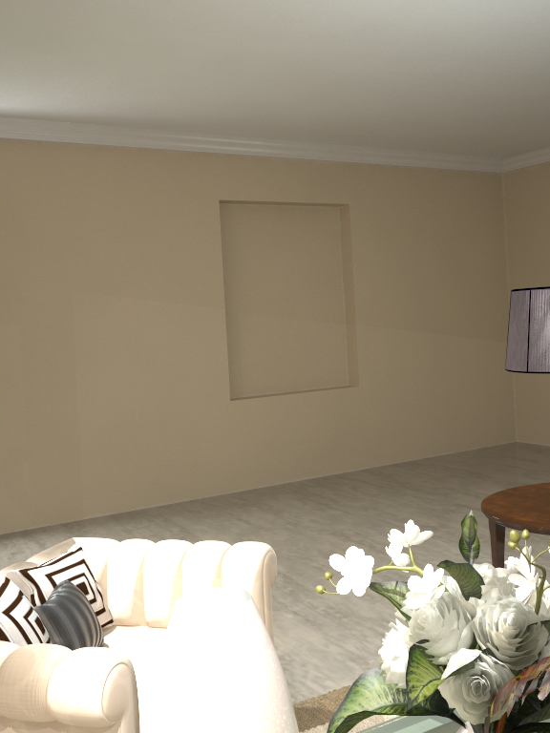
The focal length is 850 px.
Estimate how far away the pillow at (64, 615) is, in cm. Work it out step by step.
Edge pixels: (63, 581), (96, 647)
Actual size ~ 17.4 cm
Apparent size = sqrt((96 - 63)**2 + (647 - 581)**2) = 74 px
Depth = focal length * actual size / apparent size = 850 * 17.4 / 74 = 199.9 cm
